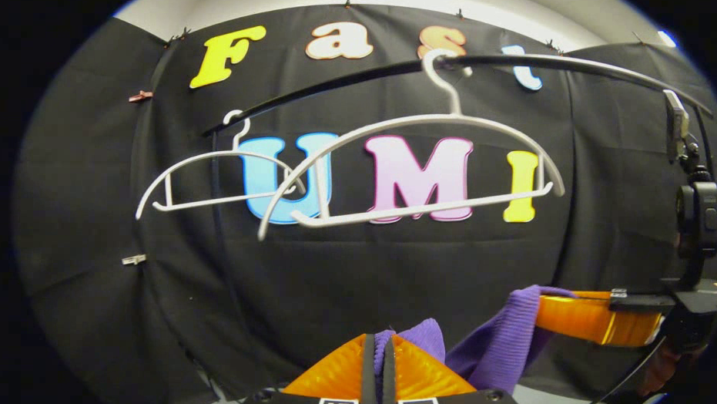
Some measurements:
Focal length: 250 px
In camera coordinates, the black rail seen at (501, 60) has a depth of 18 centimetres.
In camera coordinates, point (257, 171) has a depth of 72 centimetres.
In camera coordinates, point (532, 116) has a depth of 73 centimetres.
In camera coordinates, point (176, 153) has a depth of 71 centimetres.
